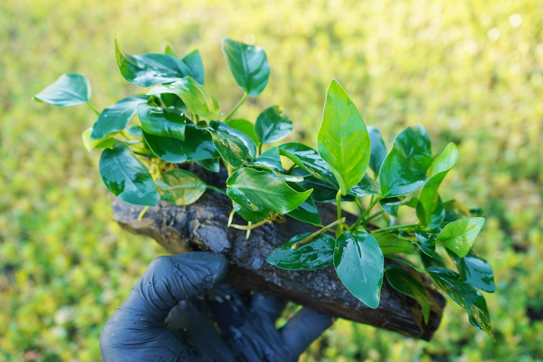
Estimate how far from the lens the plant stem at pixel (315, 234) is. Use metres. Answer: 0.234 metres
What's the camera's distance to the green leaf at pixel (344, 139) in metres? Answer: 0.202 metres
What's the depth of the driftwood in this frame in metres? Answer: 0.263 metres
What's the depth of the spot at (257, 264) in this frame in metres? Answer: 0.261 metres
